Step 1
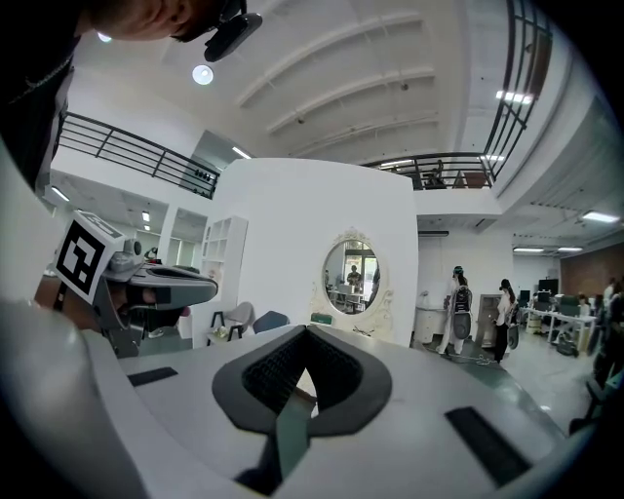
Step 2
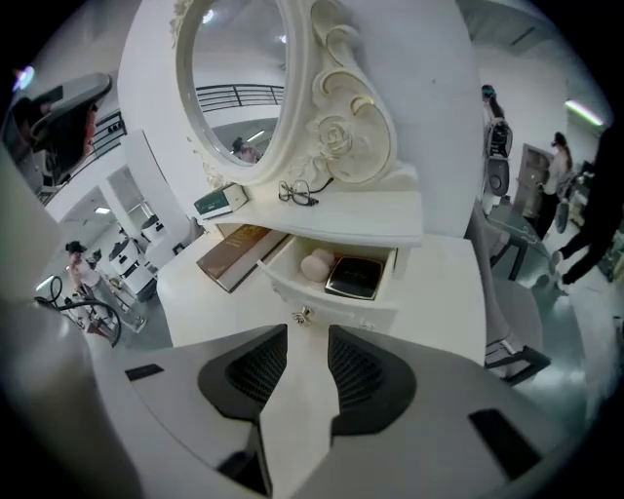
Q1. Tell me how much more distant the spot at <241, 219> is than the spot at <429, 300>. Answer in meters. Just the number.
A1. 0.17

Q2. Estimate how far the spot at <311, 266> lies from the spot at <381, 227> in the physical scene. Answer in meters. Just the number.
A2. 0.11

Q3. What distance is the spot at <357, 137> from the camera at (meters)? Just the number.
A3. 0.19

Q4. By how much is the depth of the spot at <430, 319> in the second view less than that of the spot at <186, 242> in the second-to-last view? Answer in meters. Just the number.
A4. 3.34

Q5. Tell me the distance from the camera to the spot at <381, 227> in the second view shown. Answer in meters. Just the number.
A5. 0.15

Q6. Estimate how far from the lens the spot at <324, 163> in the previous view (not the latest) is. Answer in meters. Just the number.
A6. 1.44

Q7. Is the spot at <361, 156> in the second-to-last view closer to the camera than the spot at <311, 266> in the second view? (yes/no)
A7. no

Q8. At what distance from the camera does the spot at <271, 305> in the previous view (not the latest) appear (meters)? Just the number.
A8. 1.48

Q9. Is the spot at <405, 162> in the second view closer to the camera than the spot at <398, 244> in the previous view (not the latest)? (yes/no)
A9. yes

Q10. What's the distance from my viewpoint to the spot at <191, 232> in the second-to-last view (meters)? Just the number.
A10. 3.49

